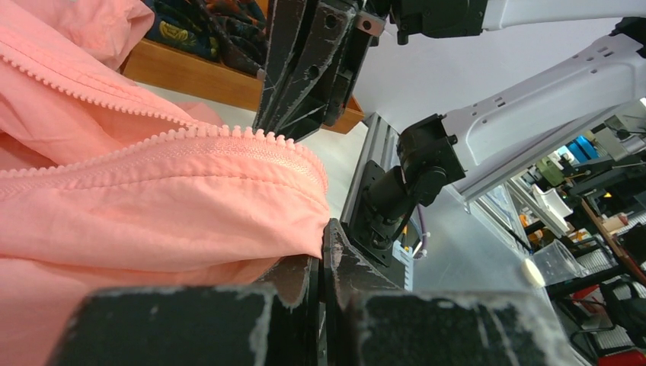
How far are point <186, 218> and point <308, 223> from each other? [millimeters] 39
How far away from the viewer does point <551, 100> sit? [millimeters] 345
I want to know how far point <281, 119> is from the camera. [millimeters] 223
